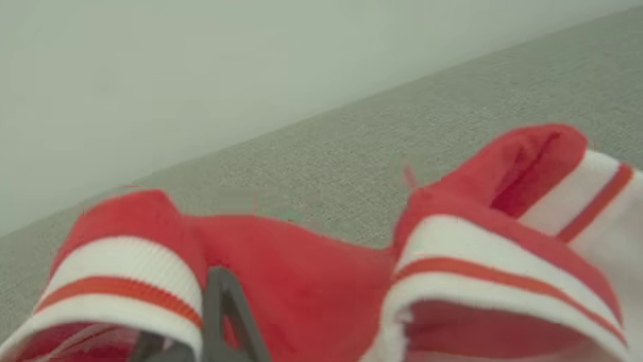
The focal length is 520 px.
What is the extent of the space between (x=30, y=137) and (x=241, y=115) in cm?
17.6

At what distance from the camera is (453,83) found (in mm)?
370

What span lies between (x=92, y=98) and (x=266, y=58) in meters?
0.144

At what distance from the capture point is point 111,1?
37.1cm

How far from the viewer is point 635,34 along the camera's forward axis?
0.417 m

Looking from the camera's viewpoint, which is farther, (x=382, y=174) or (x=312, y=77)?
(x=312, y=77)

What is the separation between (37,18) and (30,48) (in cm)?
2.2

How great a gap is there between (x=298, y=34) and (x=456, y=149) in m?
0.195

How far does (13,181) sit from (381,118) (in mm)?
296

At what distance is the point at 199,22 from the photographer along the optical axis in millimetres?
411

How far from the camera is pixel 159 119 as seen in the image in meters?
0.437

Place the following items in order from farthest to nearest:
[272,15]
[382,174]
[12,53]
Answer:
[272,15] → [12,53] → [382,174]

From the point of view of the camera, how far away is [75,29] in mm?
369

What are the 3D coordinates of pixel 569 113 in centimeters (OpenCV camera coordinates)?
(13.8, -3.6, 33.8)

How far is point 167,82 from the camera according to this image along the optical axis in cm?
42.4

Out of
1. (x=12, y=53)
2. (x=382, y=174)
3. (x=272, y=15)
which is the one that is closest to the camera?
(x=382, y=174)

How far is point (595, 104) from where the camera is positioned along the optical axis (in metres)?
0.346

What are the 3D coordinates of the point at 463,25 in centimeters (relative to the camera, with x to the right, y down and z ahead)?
(11.9, -13.2, 51.2)

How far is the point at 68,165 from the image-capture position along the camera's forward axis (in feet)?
1.378

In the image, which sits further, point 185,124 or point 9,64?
point 185,124

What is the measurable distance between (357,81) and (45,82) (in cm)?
26.6

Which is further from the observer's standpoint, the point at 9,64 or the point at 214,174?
the point at 9,64

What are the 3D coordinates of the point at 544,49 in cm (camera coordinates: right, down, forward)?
(14.5, -8.5, 40.0)
